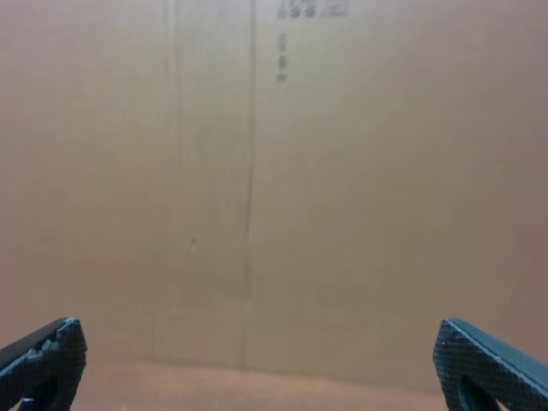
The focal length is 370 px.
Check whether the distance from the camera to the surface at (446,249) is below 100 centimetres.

Yes.

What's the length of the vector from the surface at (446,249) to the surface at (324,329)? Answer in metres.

0.25 metres.

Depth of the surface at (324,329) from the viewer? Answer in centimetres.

66 centimetres.

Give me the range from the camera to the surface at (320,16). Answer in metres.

0.59 metres.

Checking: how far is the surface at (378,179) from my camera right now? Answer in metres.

0.62 metres.

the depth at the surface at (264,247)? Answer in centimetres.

65 centimetres.

